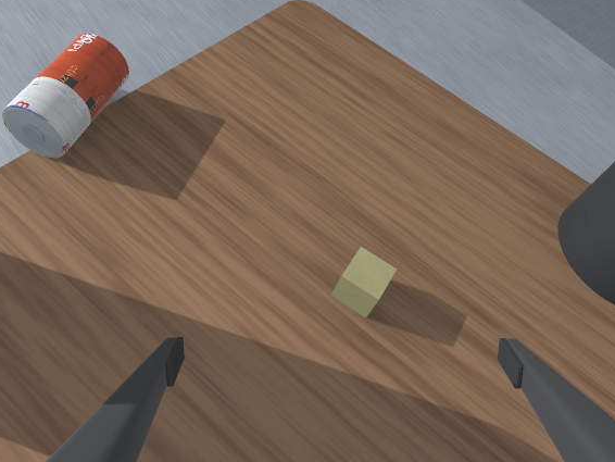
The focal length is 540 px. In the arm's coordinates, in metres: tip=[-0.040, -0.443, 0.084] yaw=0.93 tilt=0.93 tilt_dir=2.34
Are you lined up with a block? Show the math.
Block: at (363, 282)
Spot straight below the gripper: (301, 401)
Error right in the picture ≈ 0.024 m
Error up in the picture ≈ 0.049 m
Picture right, in the arm's axes = (cos(yaw), sin(yaw)) = (cos(0.93), sin(0.93)) = (0.598, 0.802)
Picture up, in the arm's axes = (-sin(yaw), cos(yaw)) = (-0.802, 0.598)
Move = error right × picture right + error up × picture up = 0.024 × (0.598, 0.802) + 0.049 × (-0.802, 0.598) = (-0.025, 0.049) m
New position = tip + move = (-0.040, -0.443) + (-0.025, 0.049) = (-0.065, -0.394) m
Distance to move = √((-0.025)² + 0.049²) = 0.055 m
Lined up (within 0.02 m)? 0.055 ≥ 0.02, so no
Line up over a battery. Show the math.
Battery: at (66, 96)
Spot straight below the gripper: (301, 401)
Error right in the picture ≈ -0.122 m
Error up in the picture ≈ 0.125 m
Picture right, in the arm's axes = (cos(yaw), sin(yaw)) = (cos(0.93), sin(0.93)) = (0.598, 0.802)
Picture up, in the arm's axes = (-sin(yaw), cos(yaw)) = (-0.802, 0.598)
Move = error right × picture right + error up × picture up = -0.122 × (0.598, 0.802) + 0.125 × (-0.802, 0.598) = (-0.173, -0.023) m
New position = tip + move = (-0.040, -0.443) + (-0.173, -0.023) = (-0.213, -0.466) m
Distance to move = √((-0.173)² + (-0.023)²) = 0.175 m
Lined up already (within 0.02 m)? 0.175 ≥ 0.02, so no
